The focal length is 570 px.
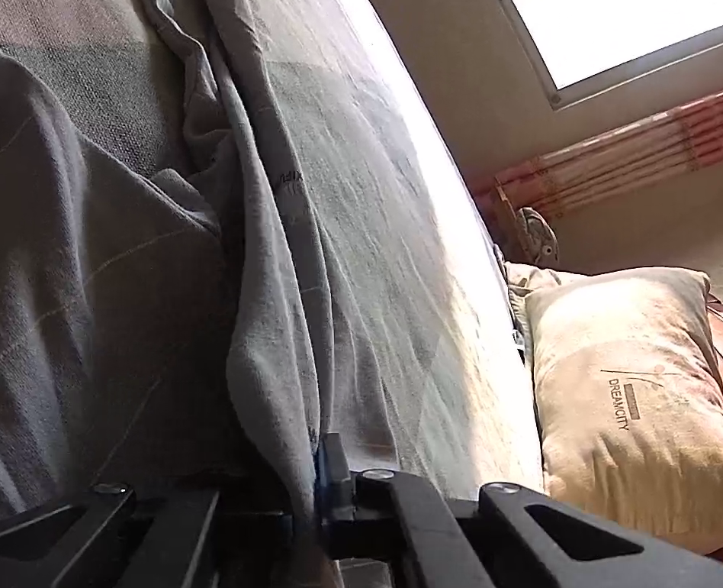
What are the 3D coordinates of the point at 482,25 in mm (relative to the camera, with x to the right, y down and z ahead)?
(547, -1169, 2257)

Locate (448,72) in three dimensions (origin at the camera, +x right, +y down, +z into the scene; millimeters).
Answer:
(390, -965, 2338)

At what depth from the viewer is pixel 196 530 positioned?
0.075m

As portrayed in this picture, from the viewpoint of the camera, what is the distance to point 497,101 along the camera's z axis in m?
2.356

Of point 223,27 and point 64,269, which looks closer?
point 64,269

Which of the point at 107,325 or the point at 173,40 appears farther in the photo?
the point at 173,40

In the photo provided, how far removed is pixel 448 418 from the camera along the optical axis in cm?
40.2

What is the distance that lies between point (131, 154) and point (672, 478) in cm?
72.7

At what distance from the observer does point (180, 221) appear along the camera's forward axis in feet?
0.488

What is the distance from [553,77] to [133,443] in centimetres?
264.0

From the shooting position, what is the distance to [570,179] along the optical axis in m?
2.274

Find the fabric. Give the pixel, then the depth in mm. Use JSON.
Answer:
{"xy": [281, 372], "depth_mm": 122}

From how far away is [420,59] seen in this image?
7.652 ft

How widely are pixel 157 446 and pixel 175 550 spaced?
0.237 feet

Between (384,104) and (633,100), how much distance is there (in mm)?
2088

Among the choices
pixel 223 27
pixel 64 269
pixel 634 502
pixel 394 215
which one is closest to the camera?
pixel 64 269

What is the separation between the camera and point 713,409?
2.368 ft

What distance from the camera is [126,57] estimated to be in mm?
190
